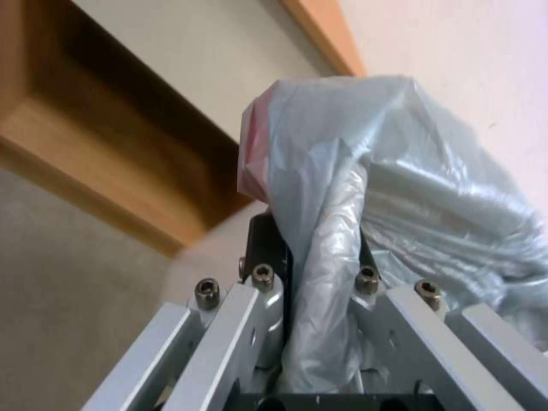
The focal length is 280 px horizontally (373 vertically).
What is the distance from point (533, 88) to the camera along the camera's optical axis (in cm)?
77.4

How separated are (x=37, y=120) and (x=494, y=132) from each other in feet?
3.694

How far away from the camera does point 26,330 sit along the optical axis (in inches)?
14.62

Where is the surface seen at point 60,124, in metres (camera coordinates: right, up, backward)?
(-0.350, 0.098, -0.450)

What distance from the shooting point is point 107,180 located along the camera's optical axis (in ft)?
1.529

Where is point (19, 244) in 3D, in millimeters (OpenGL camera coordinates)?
(-373, -43, -402)

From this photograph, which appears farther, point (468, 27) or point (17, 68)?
point (468, 27)

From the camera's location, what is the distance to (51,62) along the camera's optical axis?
1.541 feet

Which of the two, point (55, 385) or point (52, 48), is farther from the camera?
point (52, 48)

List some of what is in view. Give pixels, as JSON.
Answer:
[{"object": "bag", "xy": [399, 188]}]

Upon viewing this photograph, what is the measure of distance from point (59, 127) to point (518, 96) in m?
1.100

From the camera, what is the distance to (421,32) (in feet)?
2.225

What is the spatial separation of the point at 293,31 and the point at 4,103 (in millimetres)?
398

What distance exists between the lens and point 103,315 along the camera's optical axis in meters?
0.440

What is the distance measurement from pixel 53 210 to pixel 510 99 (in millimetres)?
1109

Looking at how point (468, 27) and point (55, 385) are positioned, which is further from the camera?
point (468, 27)

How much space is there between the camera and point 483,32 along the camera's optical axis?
684 mm

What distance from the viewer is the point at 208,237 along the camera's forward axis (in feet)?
1.870
